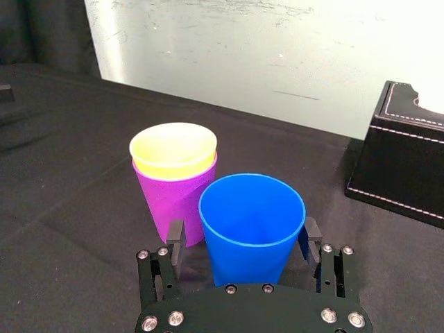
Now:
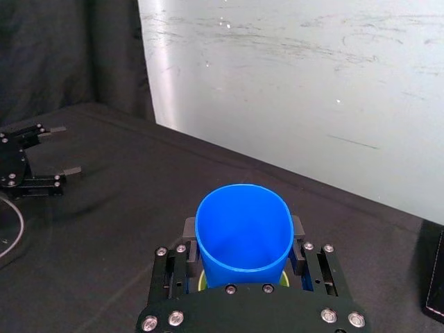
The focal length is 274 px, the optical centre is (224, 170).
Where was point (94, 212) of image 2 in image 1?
[30, 146]
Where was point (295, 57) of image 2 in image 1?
[239, 13]
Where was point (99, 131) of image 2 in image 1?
[37, 85]
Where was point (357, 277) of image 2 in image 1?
[292, 178]
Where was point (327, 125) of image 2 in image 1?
[272, 80]
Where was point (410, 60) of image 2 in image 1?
[340, 9]
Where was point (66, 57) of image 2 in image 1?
out of view
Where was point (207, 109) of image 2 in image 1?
[157, 76]
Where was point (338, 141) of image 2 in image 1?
[283, 96]
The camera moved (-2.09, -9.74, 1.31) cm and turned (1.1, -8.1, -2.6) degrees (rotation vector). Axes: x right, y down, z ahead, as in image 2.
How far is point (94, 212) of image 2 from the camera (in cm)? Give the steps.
In image 1: (30, 146)
Lens distortion: small
Without the rotation = (30, 146) rotated by (-1.1, 8.1, 2.6) degrees = (84, 146)
Shift in y = 146 - 212 = -66 px
Pixels from centre = 146 - 170 = -24 px
Depth = (focal length × move down - pixels from centre × move ahead) / shift = (274 × (-9.74) - (-24) × 1.31) / (-66) = (-2668.76 - (-31.44)) / (-66) = -2637.32 / (-66) = 40.0 cm
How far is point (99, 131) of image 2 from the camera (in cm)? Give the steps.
In image 1: (37, 85)
Lens distortion: small
Without the rotation = (37, 85) rotated by (-1.1, 8.1, 2.6) degrees = (93, 90)
Shift in y = 90 - 131 = -41 px
Pixels from centre = 90 - 170 = -80 px
Depth = (focal length × move down - pixels from centre × move ahead) / shift = (274 × (-9.74) - (-80) × 1.31) / (-41) = (-2668.76 - (-104.8)) / (-41) = -2563.96 / (-41) = 62.5 cm
